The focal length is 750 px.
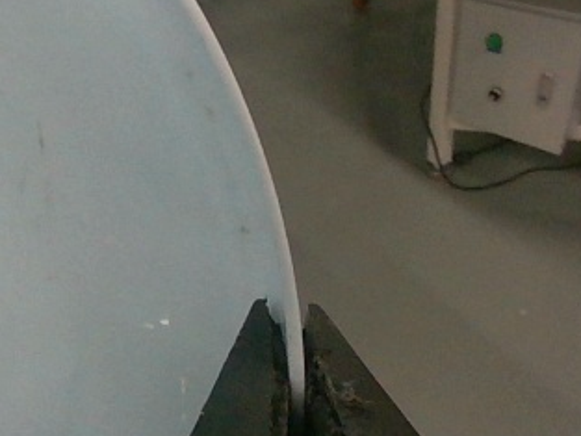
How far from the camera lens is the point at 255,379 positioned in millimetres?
82

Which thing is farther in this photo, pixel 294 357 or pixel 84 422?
pixel 84 422

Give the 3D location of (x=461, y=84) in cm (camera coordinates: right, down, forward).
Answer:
(36.0, -28.7, 161.7)

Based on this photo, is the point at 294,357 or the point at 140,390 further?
the point at 140,390

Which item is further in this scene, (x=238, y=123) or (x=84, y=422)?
(x=84, y=422)

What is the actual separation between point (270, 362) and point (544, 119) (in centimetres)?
157.9

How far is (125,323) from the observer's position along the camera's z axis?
106 mm

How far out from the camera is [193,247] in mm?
101

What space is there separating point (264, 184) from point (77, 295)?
38mm

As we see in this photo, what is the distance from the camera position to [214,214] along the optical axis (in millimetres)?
99

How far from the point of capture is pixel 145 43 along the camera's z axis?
3.80 inches

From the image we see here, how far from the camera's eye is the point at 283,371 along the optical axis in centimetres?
8.5

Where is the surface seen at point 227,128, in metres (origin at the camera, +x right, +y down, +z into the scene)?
(-0.008, -0.011, 0.094)

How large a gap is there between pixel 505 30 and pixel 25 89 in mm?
1494

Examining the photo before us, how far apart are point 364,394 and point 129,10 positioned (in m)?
0.06

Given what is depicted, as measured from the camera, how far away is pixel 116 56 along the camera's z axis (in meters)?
0.10

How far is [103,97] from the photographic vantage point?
4.03 inches

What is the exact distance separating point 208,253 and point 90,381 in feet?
0.10

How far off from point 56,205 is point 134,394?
0.03m

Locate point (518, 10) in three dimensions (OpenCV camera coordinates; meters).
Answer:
(0.435, -0.401, 1.449)

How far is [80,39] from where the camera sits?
0.334 feet
